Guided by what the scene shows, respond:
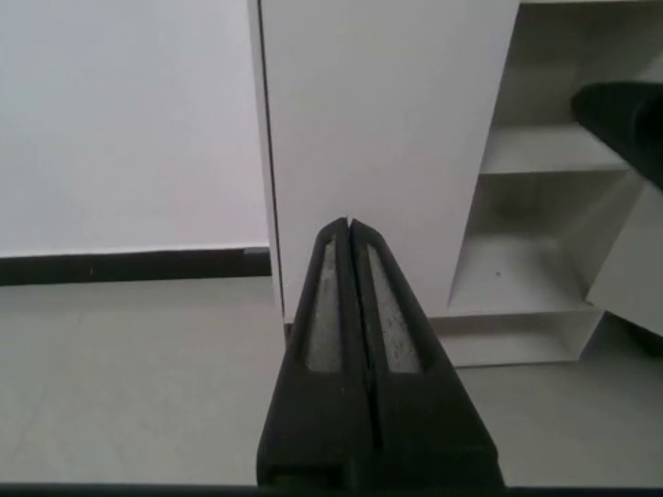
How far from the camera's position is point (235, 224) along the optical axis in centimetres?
69.3

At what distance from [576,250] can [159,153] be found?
0.581m

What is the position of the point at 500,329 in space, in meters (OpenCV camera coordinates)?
(0.249, 0.120, 0.675)

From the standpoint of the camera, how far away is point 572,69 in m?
0.592

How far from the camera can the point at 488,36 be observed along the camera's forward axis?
0.365 metres

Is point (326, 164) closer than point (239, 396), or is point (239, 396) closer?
point (326, 164)

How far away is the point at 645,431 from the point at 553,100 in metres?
0.450

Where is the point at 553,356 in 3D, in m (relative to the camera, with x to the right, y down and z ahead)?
(0.320, 0.157, 0.662)

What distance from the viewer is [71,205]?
64.8 cm

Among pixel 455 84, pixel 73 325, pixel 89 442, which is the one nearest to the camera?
pixel 455 84

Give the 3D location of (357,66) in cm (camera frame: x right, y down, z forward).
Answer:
(2.0, -14.7, 36.6)

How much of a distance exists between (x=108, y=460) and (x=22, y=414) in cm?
14.4

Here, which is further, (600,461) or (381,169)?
(600,461)

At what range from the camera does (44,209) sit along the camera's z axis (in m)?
0.648

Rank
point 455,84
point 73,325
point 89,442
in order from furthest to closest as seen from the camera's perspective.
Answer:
point 73,325 > point 89,442 > point 455,84

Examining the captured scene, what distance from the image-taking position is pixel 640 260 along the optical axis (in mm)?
507

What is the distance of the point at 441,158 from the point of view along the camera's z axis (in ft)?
1.397

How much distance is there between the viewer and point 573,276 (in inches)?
24.20

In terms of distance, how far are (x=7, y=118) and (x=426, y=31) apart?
0.542 metres

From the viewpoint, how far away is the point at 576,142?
549 mm

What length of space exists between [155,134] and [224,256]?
213 millimetres

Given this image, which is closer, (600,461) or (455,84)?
(455,84)

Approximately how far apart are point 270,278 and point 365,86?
1.410 ft
